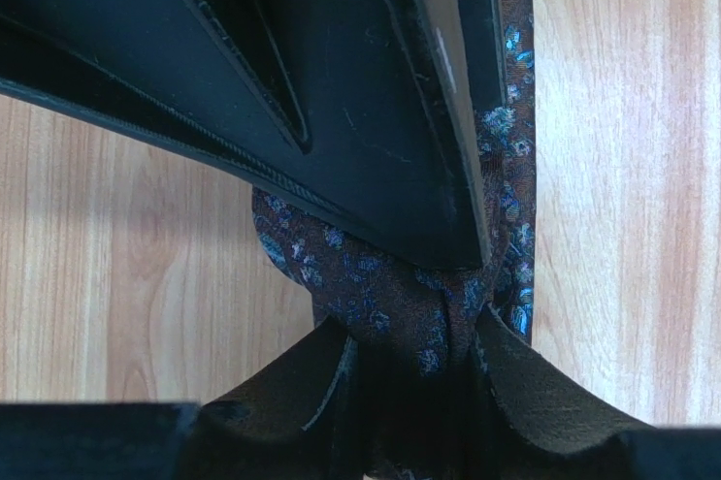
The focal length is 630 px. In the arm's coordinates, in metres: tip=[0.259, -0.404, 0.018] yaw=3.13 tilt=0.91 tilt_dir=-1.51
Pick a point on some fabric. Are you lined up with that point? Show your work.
Fabric: at (403, 299)
Where the gripper would land if lowered straight down: (421, 292)
Gap right in the picture ≈ 0.001 m
Gap up in the picture ≈ 0.003 m
Picture right, in the arm's axes = (cos(yaw), sin(yaw)) = (cos(3.13), sin(3.13)) = (-1.000, 0.012)
Picture up, in the arm's axes = (-sin(yaw), cos(yaw)) = (-0.012, -1.000)
Move = gap right * picture right + gap up * picture up = 0.001 * (-1.000, 0.012) + 0.003 * (-0.012, -1.000) = (-0.001, -0.003) m
Goal = tip + move = (0.259, -0.404) + (-0.001, -0.003) = (0.258, -0.407) m
Distance to move = sqrt((-0.001)^2 + (-0.003)^2) = 0.003 m
Lined up (within 0.02 m)? 0.003 < 0.02, so yes
